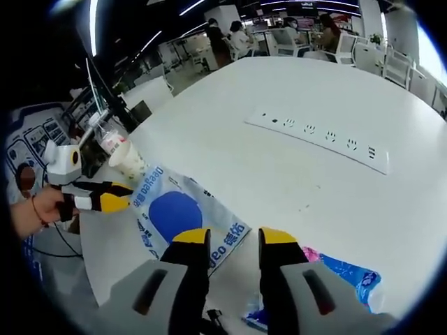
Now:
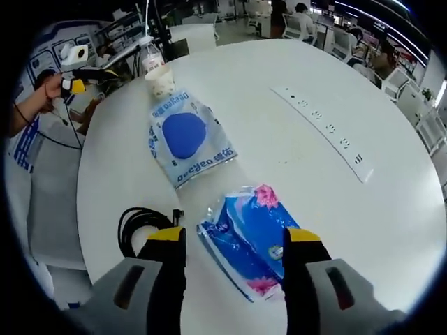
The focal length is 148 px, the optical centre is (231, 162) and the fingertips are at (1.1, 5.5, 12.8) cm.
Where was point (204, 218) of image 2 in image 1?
[248, 311]
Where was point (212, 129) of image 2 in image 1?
[206, 204]
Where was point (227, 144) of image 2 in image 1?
[232, 218]
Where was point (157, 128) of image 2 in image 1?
[145, 220]
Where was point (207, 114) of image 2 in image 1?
[192, 186]
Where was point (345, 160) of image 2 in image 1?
[360, 163]
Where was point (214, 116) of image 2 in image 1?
[201, 186]
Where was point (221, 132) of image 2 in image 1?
[217, 205]
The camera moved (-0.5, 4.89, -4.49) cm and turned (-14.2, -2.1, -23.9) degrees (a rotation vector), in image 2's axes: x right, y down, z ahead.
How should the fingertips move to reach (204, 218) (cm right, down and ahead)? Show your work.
Match in image 1: (248, 311)
Lens distortion: too large to triangulate
Depth by eye ≈ 16.6 cm
Right of the camera ≈ -3.1 cm
Down from the camera ≈ 6.7 cm
From the fingertips = (right, down, depth) − fingertips = (-3.1, 6.7, 16.6) − (1.1, 5.5, 12.8) = (-4.2, 1.2, 3.8) cm
Between the fingers? no
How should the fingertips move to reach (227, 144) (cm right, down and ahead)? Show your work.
Match in image 1: (232, 218)
Lens distortion: too large to triangulate
Depth by eye ≈ 22.1 cm
Right of the camera = (x − centre x) × depth ÷ focal length = (227 − 231) × 22.1 ÷ 148 = -0.6 cm
Down from the camera = (y − centre y) × depth ÷ focal length = (144 − 162) × 22.1 ÷ 148 = -2.7 cm
From the fingertips = (right, down, depth) − fingertips = (-0.6, -2.7, 22.1) − (1.1, 5.5, 12.8) = (-1.7, -8.2, 9.3) cm
Between the fingers? no
